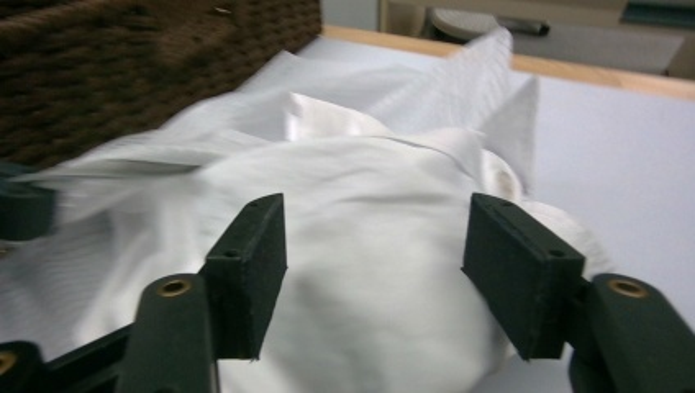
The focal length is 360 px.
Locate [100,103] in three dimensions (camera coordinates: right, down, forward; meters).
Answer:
(-0.164, -0.062, 0.236)

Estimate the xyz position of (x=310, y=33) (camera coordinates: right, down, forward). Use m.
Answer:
(-0.042, -0.189, 0.413)

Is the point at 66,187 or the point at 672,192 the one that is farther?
the point at 672,192

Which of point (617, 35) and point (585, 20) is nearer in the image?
point (585, 20)

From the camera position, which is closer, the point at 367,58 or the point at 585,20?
the point at 367,58

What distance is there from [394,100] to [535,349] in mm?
263

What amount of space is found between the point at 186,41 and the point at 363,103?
0.15 metres

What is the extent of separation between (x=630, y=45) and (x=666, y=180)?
1.91 m

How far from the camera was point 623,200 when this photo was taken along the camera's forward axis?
0.770ft

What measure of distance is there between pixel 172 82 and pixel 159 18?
0.05m

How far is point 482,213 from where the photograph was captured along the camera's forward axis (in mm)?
93

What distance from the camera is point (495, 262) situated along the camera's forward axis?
3.41 inches

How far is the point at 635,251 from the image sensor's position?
20.7 cm

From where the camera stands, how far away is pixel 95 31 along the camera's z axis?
21.5 cm

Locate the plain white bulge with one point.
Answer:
(369,246)

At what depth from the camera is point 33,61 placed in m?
0.19

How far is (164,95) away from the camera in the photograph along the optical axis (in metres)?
0.28

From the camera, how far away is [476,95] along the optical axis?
296mm
